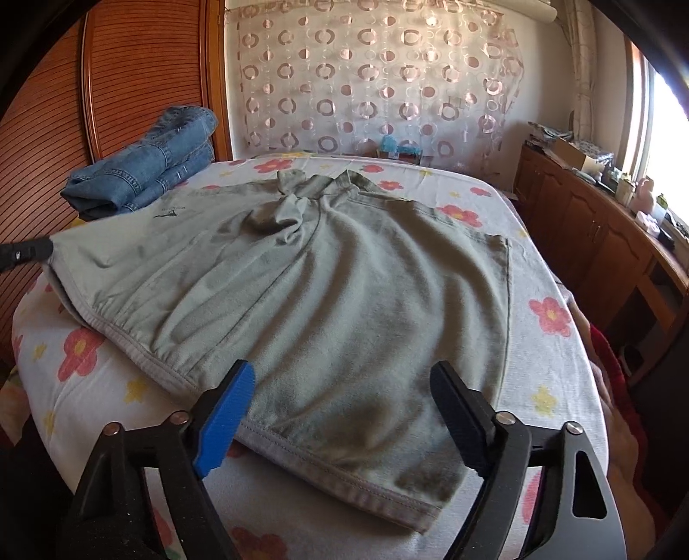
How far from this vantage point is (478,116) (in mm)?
1410

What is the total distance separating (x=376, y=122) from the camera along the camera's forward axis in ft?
5.50

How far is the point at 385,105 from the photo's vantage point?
1575mm

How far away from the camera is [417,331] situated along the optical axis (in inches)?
5.80

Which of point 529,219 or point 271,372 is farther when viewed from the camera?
point 529,219

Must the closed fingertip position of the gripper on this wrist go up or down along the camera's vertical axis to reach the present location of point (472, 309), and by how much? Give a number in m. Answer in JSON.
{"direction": "up", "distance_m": 0.028}

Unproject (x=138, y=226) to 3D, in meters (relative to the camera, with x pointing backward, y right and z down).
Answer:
(-0.276, -0.272, -0.092)

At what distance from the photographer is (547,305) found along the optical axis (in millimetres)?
161

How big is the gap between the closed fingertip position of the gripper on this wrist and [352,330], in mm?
26

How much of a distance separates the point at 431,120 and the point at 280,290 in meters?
1.99

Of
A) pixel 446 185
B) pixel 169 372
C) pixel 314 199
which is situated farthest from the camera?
pixel 446 185

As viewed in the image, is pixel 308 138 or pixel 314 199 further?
pixel 308 138

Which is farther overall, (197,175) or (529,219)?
(529,219)

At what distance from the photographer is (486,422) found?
68mm

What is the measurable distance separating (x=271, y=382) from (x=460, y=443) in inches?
3.50

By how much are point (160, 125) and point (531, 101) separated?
7.215 feet

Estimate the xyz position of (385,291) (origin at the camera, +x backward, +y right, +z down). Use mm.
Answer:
(-171, 27, -3)

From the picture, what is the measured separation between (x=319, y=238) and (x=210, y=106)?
1.35m

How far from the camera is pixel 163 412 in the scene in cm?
11.3

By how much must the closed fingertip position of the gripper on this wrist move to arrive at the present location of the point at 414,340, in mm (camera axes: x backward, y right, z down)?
(-13, 39, -13)

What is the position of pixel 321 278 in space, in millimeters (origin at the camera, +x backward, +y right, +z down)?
(-180, -13, -12)

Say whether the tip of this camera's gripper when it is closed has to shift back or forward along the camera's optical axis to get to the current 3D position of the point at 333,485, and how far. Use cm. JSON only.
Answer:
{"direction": "back", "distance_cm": 4.1}

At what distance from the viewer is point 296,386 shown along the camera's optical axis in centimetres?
12.3

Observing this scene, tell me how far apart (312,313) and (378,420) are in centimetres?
7.3

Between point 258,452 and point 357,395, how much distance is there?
0.173 feet

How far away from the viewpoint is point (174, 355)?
0.13 metres

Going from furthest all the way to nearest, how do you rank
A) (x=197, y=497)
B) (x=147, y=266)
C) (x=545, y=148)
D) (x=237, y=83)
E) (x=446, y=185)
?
(x=237, y=83), (x=545, y=148), (x=446, y=185), (x=147, y=266), (x=197, y=497)
